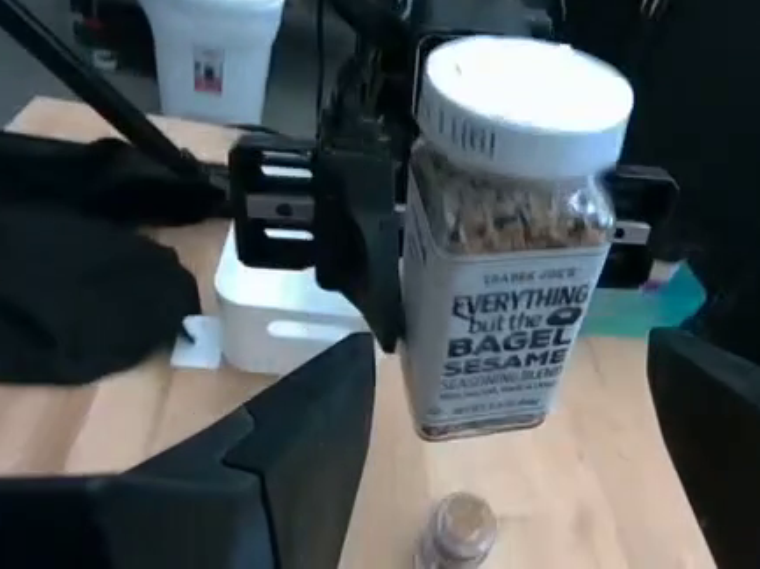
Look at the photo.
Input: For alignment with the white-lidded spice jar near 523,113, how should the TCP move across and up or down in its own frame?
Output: 4 mm right; 43 mm up
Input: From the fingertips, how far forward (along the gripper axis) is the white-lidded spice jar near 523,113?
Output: 21 mm
